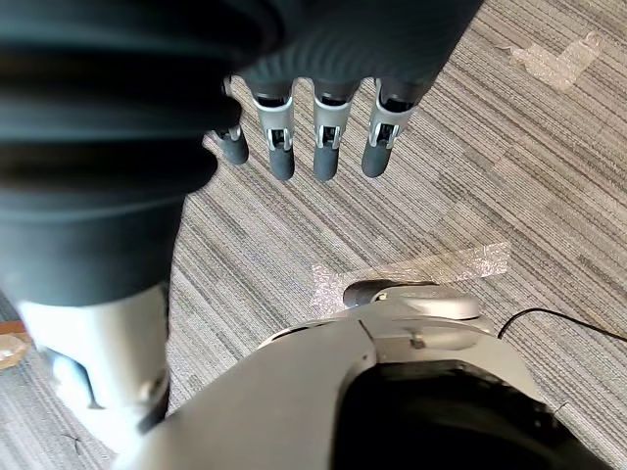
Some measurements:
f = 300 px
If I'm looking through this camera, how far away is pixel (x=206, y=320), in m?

Approx. 0.674 m.

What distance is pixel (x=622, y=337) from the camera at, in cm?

Approx. 47.3 cm.

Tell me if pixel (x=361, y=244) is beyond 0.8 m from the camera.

Nope.

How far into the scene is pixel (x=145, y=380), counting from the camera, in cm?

Approx. 8.1 cm.

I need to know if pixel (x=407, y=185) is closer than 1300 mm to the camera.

Yep.

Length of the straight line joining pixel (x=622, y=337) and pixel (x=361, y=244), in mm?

Approx. 451 mm.

